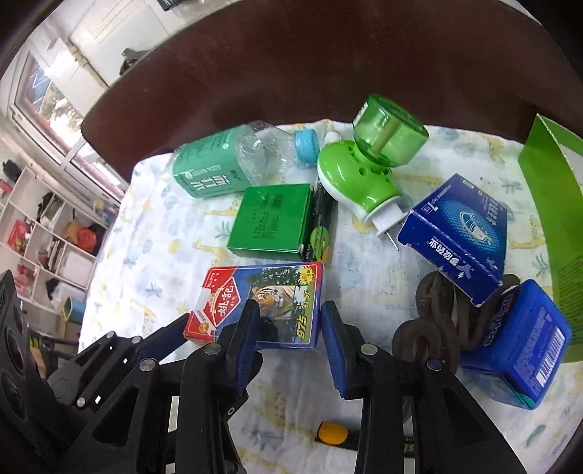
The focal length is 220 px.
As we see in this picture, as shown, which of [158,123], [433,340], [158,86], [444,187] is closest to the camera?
[433,340]

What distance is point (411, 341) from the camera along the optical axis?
9.3 centimetres

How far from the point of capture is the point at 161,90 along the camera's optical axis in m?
0.166

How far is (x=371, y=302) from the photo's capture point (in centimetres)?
13.5

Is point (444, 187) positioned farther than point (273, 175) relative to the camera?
No

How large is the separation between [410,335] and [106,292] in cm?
34.7

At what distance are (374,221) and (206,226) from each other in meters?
0.155

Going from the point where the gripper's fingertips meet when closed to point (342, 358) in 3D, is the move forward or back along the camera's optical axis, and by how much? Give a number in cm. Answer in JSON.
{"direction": "back", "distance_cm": 6.0}

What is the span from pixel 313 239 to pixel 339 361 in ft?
0.304

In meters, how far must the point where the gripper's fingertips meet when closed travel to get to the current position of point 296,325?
0.022

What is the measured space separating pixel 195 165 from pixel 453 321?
22.0cm

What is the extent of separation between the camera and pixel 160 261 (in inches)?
8.40

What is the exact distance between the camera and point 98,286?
0.807ft

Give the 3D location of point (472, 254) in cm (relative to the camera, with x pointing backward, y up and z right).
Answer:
(-7.0, -0.2, 7.6)

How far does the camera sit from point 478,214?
0.093 metres

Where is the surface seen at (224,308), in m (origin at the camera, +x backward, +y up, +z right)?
(-0.123, -0.034, -0.038)

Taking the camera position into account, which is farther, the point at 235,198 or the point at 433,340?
the point at 235,198

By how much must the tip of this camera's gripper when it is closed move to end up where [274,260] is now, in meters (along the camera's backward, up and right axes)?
(-0.039, 0.028, -0.013)

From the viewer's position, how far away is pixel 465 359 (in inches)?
3.22

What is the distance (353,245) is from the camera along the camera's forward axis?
156mm

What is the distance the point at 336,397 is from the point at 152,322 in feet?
0.591

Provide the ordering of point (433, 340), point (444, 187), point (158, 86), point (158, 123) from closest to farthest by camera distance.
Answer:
point (433, 340), point (444, 187), point (158, 86), point (158, 123)

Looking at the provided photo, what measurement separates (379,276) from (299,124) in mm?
157

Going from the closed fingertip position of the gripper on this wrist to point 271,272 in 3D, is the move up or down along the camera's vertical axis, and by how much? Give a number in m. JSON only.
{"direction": "up", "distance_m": 0.023}

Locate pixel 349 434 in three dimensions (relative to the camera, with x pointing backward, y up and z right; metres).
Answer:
(-0.096, -0.109, 0.035)

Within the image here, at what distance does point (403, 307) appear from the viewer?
127mm
